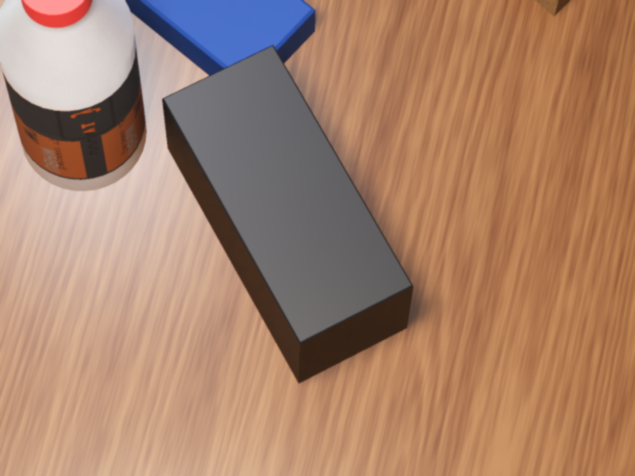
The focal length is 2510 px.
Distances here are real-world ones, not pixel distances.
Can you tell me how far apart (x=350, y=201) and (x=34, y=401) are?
17.1 cm

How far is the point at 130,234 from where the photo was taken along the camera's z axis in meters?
1.16

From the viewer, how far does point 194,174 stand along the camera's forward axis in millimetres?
1132

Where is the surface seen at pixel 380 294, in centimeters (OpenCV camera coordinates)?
(2.7, 2.5, 108.7)

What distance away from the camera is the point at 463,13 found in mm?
1200

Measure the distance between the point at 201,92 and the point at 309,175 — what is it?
63mm

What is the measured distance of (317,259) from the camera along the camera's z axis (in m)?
1.09

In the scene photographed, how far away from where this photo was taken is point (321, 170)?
3.629 feet

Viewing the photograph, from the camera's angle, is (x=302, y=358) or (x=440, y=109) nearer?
(x=302, y=358)

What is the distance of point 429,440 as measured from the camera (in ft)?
3.70

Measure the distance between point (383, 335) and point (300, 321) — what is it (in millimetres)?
66

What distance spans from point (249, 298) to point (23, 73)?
0.536 feet

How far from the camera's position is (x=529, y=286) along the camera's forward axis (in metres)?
1.15

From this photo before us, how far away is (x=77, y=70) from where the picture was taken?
41.41 inches

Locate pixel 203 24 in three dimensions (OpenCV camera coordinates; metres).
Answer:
(-0.053, -0.100, 1.167)

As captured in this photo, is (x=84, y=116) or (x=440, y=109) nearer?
(x=84, y=116)

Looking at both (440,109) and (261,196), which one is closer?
(261,196)
